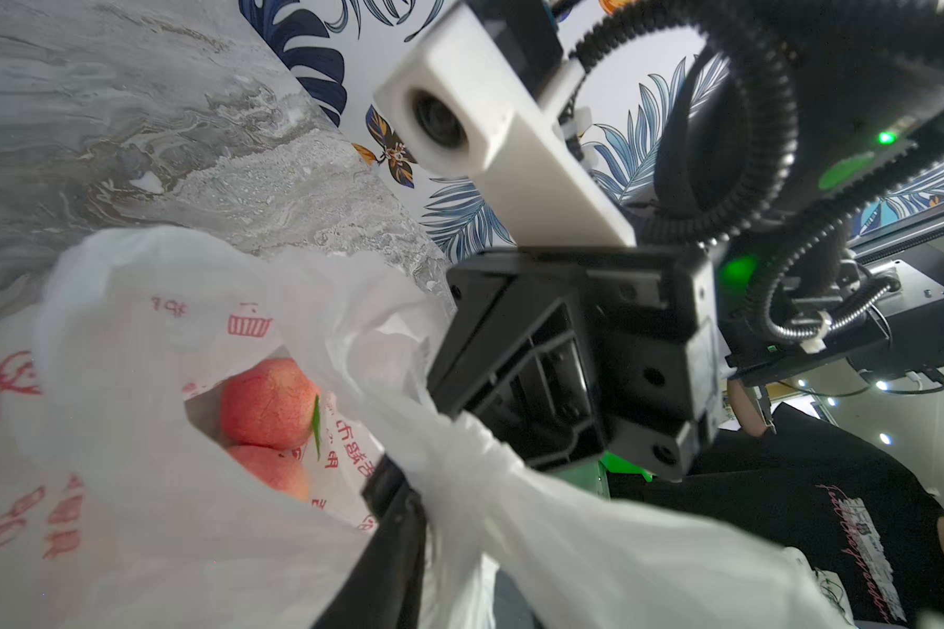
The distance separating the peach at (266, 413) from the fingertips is 20.5 cm.
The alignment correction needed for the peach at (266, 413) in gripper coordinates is 14.4 cm to the left and 8.6 cm down.
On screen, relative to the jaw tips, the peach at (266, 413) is higher.
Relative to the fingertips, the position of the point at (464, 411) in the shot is higher.
